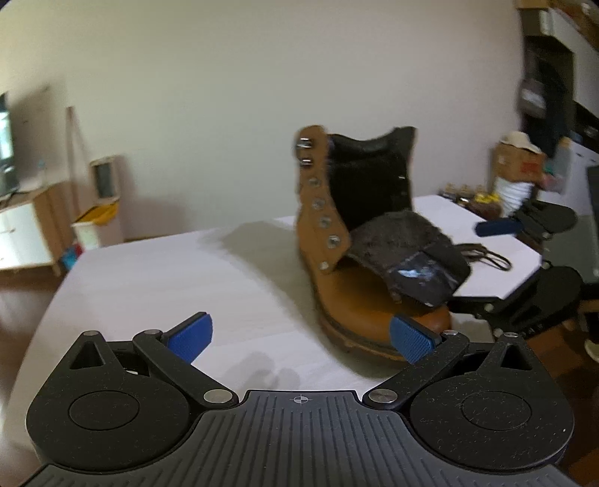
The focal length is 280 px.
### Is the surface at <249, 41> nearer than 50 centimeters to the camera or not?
nope

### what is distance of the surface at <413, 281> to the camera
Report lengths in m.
0.198 meters

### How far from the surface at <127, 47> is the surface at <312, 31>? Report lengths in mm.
1059 millimeters

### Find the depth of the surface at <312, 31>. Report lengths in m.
1.186 meters

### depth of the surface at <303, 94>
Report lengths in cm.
137.4 centimeters

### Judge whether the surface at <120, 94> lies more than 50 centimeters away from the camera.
yep

